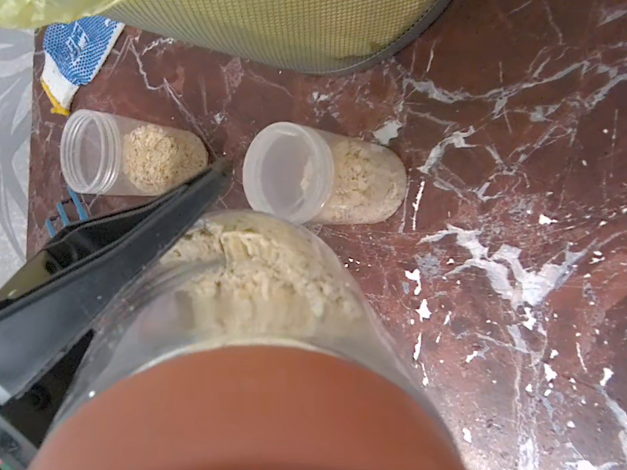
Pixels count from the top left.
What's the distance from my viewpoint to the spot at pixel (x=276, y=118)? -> Somewhere near 44 centimetres.
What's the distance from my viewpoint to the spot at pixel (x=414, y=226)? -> Somewhere near 37 centimetres.
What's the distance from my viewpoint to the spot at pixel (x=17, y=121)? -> Somewhere near 73 centimetres.
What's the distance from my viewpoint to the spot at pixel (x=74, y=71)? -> Somewhere near 59 centimetres.
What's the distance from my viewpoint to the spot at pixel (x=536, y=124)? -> Somewhere near 33 centimetres.
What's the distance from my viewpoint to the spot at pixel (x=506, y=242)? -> Somewhere near 34 centimetres.
